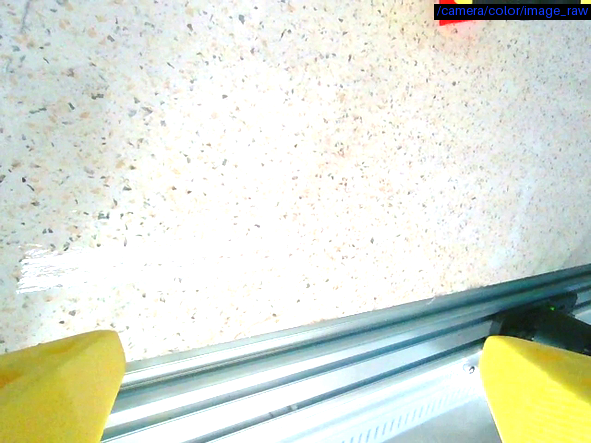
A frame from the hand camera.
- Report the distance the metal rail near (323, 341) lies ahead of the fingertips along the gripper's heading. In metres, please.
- 0.148 m
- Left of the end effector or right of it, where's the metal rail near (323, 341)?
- right
